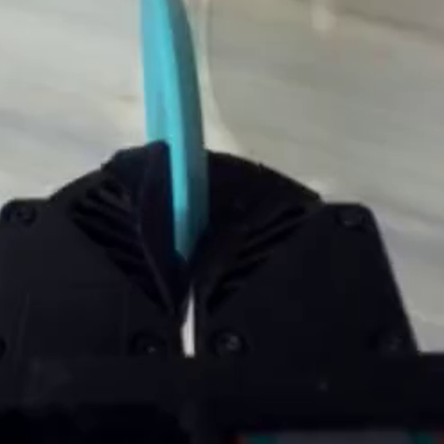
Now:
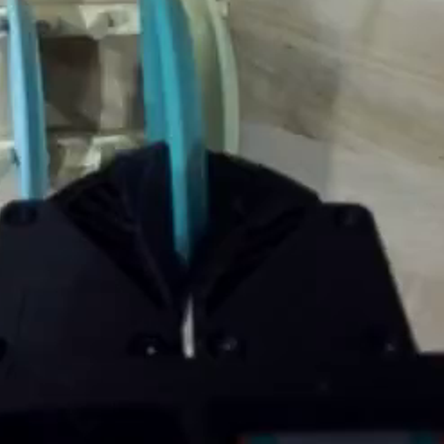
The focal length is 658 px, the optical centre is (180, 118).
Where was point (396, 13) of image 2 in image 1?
out of view
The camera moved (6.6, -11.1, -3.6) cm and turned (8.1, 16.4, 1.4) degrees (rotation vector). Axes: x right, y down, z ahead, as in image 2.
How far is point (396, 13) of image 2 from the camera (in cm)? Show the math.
In image 1: out of view, so can't triangulate
Depth by eye ≈ 35.7 cm
